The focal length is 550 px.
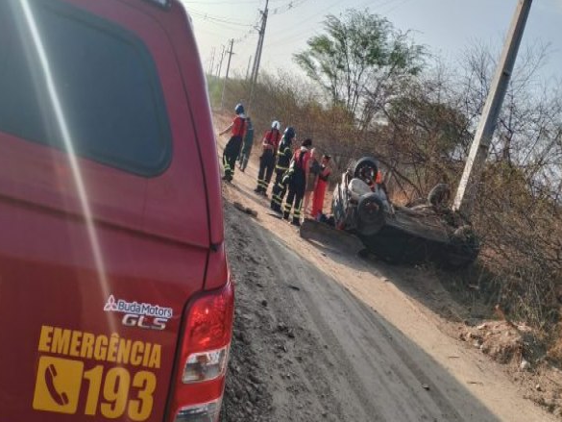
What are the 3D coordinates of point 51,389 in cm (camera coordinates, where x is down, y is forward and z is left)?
(45, 138, 58)

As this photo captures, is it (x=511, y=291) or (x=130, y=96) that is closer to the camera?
(x=130, y=96)

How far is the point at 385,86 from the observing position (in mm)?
19539

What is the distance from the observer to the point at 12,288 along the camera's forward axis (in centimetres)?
133

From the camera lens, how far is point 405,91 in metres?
16.3

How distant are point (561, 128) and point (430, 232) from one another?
10.9 feet

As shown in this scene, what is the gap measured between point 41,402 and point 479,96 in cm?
1401

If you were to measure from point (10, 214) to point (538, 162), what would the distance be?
33.8 ft

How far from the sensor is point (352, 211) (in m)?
9.67

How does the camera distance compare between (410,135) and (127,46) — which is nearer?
(127,46)

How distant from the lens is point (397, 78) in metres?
20.3

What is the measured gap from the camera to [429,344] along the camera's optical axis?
6512 millimetres

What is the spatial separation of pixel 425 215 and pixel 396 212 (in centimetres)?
60

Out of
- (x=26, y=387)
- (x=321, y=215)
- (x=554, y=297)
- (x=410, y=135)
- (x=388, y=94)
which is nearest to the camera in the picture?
(x=26, y=387)

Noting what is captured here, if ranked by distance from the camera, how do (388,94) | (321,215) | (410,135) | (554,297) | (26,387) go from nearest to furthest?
(26,387) < (554,297) < (321,215) < (410,135) < (388,94)

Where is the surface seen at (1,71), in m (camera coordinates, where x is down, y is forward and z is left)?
(-0.36, 1.43, 0.73)

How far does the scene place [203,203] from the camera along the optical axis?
1608 millimetres

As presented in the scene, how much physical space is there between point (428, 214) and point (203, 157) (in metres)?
8.82

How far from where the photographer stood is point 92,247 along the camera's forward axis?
1.43 metres

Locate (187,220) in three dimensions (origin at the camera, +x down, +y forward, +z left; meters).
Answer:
(0.03, 1.57, 0.27)

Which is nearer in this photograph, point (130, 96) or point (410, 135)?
point (130, 96)

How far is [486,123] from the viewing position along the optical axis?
34.5ft

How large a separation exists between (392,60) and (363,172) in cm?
1655
